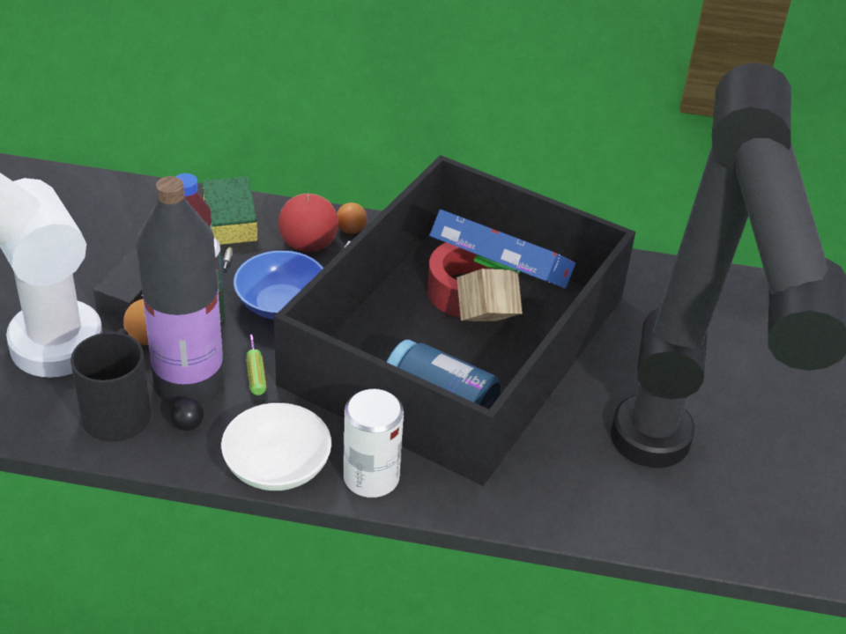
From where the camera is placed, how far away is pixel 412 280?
1.81 meters

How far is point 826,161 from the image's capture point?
3367 mm

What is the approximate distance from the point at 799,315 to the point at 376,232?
2.195 feet

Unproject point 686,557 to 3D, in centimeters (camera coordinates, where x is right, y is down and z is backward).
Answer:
(30.1, 27.5, -148.8)

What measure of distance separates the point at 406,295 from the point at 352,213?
15.5 cm

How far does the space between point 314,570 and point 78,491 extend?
47.9 cm

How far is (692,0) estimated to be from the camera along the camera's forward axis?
394.6 cm

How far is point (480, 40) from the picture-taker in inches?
146.19

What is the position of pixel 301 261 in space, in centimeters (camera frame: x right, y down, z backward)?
(-16.5, -7.6, -178.2)

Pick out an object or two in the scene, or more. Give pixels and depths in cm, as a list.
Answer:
- box (502, 248): 162.5 cm
- sponge (231, 210): 184.1 cm

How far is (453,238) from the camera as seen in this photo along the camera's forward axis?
1.65 m

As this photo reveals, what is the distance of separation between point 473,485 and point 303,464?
204 mm

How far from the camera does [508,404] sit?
4.944 feet

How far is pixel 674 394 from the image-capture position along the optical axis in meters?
1.50

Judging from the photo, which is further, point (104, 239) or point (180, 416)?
point (104, 239)

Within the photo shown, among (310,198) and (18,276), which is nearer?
(18,276)

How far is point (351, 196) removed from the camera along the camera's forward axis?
3152mm

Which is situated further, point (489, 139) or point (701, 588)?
point (489, 139)
